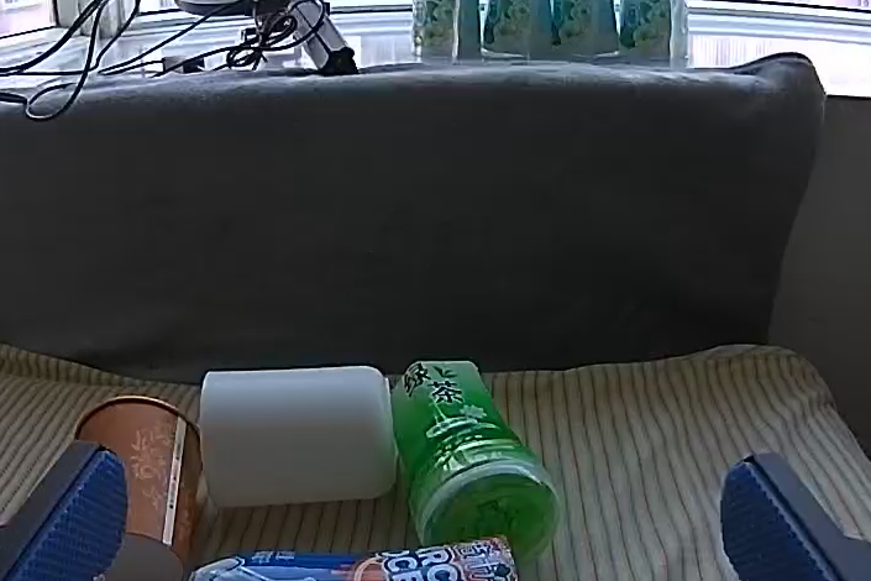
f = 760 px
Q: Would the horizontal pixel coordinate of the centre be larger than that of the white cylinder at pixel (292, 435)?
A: yes
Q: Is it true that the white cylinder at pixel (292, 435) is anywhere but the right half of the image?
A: yes
